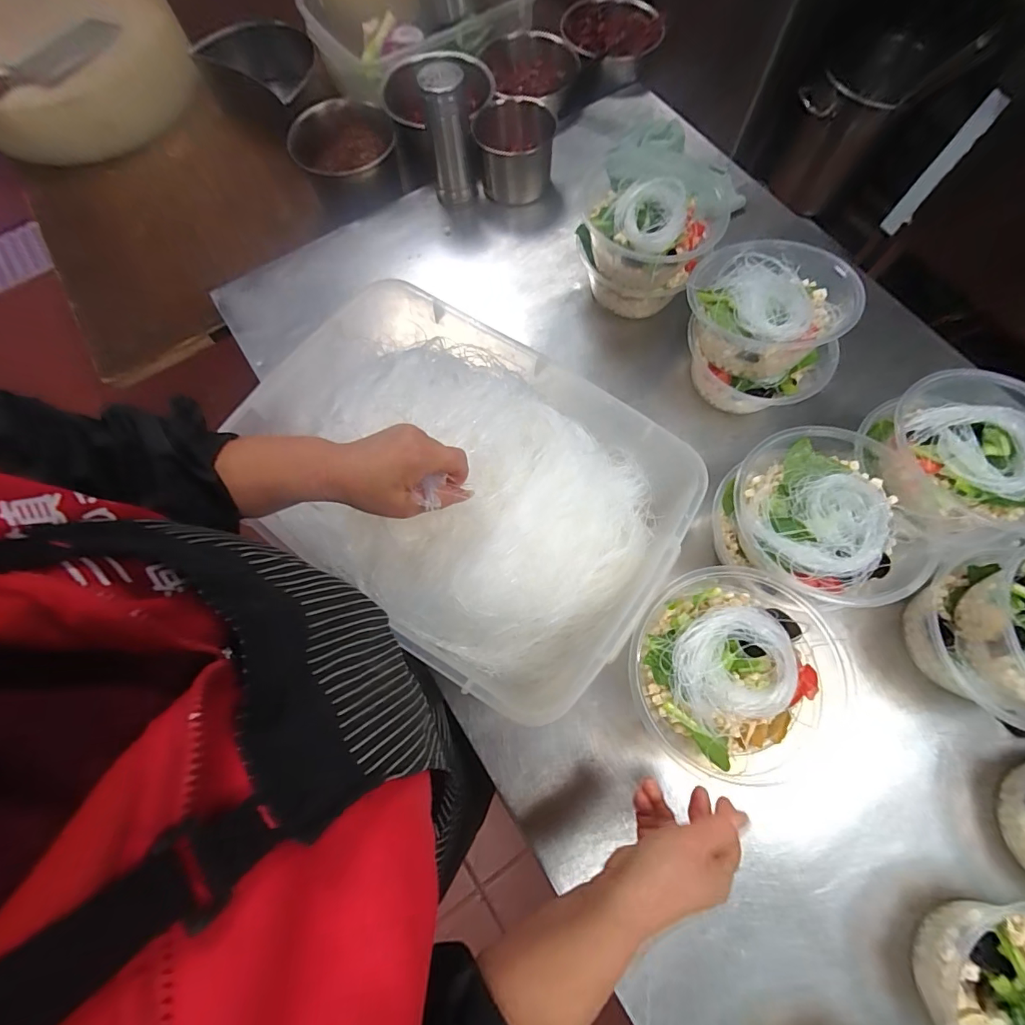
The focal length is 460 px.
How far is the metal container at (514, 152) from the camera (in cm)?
68.6
